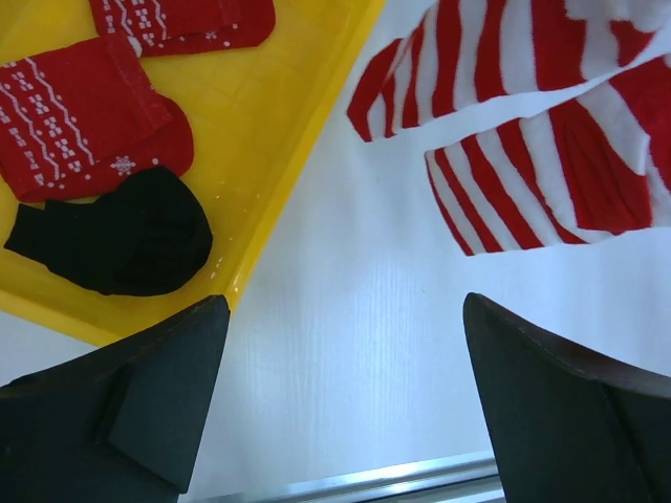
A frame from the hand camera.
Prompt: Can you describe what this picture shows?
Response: Two dark gripper fingers reach over a white surface with red and white striped socks on the right and a yellow tray holding red patterned socks and a black cloth item on the left.

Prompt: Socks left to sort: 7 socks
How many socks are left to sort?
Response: There are 7 socks left to sort.

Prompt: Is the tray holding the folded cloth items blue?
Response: No, the tray is yellow.

Prompt: Looking at the gripper, is the striped socks at <544, 158> off to its left or its right?
Response: right

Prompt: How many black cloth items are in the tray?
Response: There is one black cloth item in the tray.

